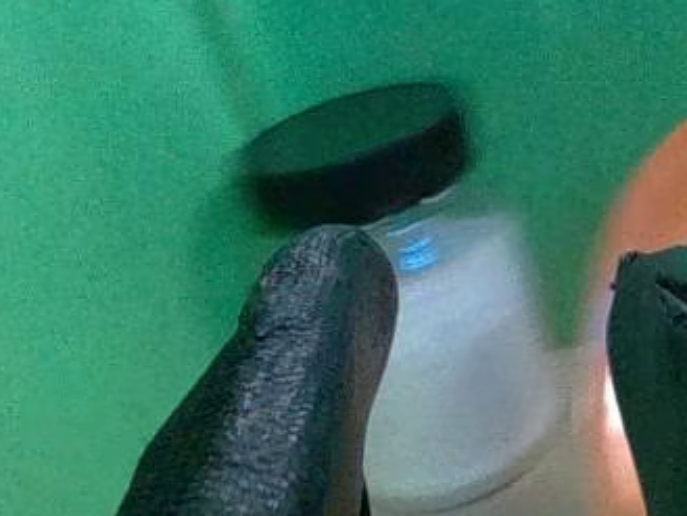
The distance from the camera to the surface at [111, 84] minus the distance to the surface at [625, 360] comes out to 26 cm.
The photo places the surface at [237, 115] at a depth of 43 cm.
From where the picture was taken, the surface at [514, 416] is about 38 cm away.
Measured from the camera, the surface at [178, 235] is 37 cm away.
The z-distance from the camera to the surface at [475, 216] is 37 cm.
